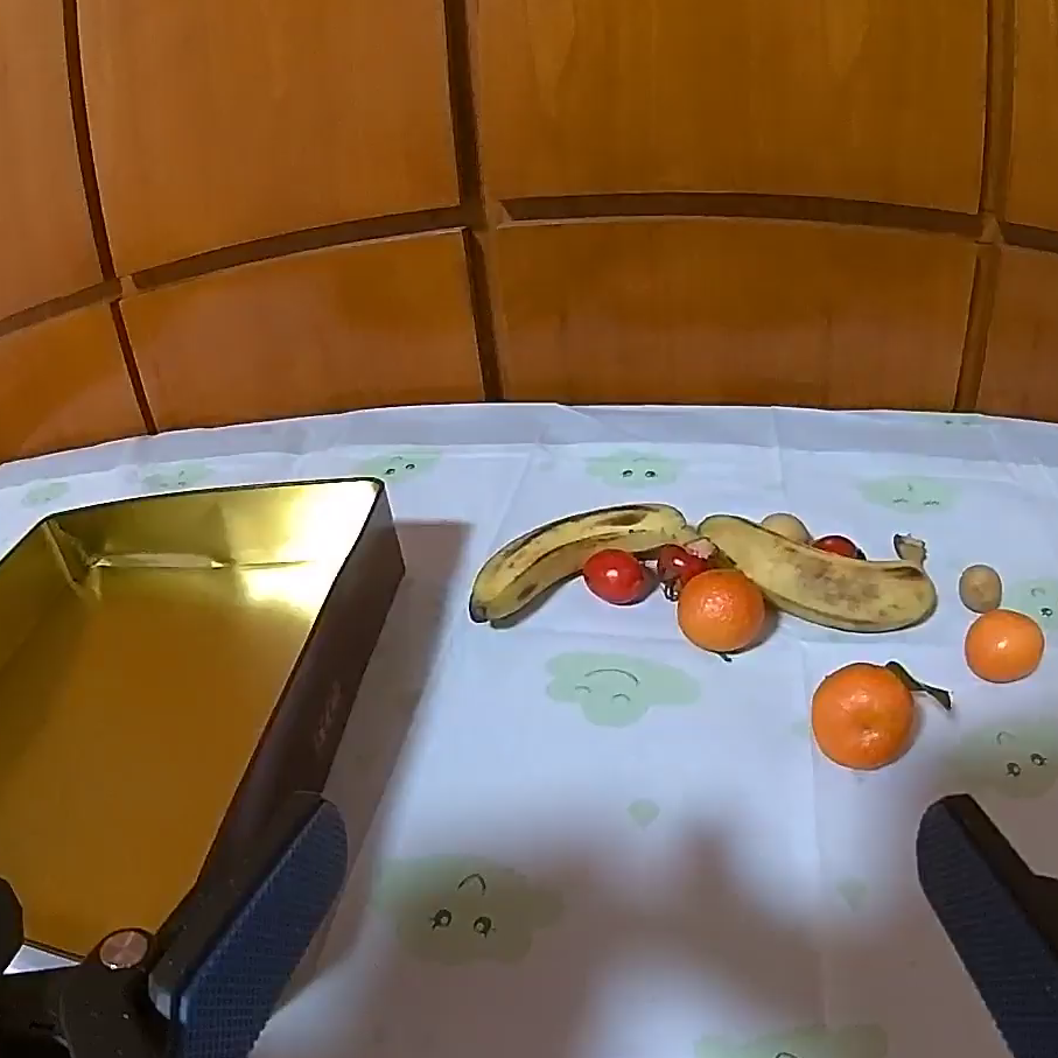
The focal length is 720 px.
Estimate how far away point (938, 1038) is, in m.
0.182
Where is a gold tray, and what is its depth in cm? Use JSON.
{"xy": [64, 744], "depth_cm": 28.0}
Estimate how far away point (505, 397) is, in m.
0.573
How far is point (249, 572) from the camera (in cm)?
38.7
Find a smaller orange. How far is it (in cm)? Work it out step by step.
Pixel: (719, 602)
Endpoints: (677, 611), (766, 611)
Size in the image = 766 − 677 = 89 px
Actual size ≈ 4.1 cm
Depth = focal length × actual size / size in the image = 720 × 4.1 / 89 = 33.2 cm
